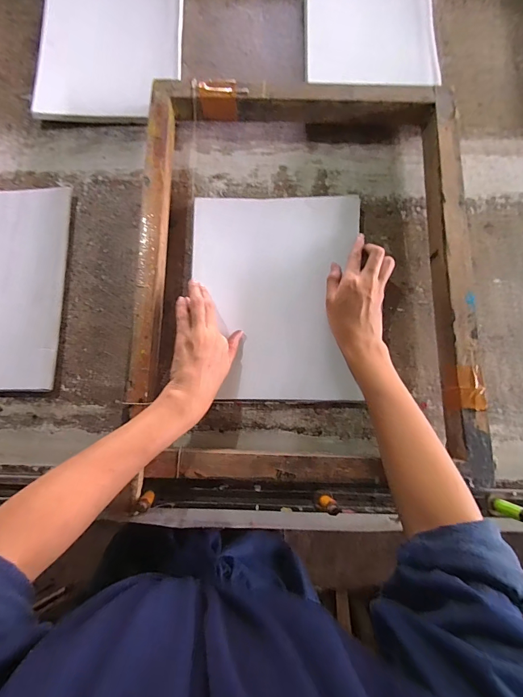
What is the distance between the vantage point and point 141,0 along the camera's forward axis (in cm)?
51.9

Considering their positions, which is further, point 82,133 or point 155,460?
point 82,133

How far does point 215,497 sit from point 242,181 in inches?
16.34

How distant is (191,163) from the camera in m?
0.492

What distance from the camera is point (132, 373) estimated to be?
1.272 ft

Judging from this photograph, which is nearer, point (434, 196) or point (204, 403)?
point (204, 403)

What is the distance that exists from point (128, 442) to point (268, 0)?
2.282 ft

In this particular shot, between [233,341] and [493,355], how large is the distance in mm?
331

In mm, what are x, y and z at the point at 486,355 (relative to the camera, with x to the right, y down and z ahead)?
(282, 8, 467)

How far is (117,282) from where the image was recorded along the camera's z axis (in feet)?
1.497

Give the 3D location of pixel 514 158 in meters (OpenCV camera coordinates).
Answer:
(0.355, -0.270, 0.519)

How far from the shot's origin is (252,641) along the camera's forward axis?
22.2cm

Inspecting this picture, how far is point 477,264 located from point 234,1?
0.554 m

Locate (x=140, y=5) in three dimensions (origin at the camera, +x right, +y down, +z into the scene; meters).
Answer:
(-0.187, -0.524, 0.517)

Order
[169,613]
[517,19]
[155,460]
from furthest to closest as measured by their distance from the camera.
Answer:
[517,19]
[155,460]
[169,613]

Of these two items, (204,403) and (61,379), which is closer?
(204,403)

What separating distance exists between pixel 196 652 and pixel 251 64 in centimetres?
69.3

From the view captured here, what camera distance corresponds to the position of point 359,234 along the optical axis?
463mm

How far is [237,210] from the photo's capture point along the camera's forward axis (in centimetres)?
46.6

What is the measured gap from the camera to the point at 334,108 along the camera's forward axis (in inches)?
18.76

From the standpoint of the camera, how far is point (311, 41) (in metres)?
0.541

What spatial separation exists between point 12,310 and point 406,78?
652mm

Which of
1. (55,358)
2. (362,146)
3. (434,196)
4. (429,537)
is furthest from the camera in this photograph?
(362,146)
